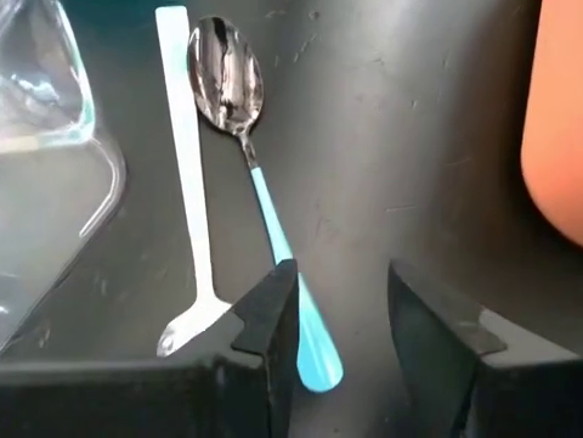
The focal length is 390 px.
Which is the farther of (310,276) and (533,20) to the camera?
(533,20)

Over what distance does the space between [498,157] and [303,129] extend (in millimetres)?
106

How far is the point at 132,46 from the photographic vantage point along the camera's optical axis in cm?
20.2

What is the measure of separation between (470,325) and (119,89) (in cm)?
18.8

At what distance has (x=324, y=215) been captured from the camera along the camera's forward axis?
185mm

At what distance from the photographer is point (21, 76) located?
0.189m

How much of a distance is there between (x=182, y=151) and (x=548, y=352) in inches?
6.44

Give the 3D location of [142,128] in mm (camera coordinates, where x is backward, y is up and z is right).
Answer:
(-188, 43, -70)

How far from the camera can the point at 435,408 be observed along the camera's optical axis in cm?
7.5

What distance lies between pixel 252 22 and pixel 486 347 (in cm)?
20.8

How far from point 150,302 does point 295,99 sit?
0.120 m

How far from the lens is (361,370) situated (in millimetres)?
164

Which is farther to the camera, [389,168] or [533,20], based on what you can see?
[533,20]

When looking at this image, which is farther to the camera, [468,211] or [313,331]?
[468,211]

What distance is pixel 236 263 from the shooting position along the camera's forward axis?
0.173 metres

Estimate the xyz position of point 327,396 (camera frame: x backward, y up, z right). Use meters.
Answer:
(-0.160, -0.072, 0.015)

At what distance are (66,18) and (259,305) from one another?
204mm

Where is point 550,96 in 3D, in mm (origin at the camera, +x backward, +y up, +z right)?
(-178, 56, 120)

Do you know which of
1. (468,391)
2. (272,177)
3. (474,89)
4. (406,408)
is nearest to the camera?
(468,391)

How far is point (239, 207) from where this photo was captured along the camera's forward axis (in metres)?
0.182

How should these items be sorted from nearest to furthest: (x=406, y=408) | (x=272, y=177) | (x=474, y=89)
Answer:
(x=406, y=408), (x=272, y=177), (x=474, y=89)

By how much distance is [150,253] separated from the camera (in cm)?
17.0

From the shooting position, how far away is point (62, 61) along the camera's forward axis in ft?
0.638
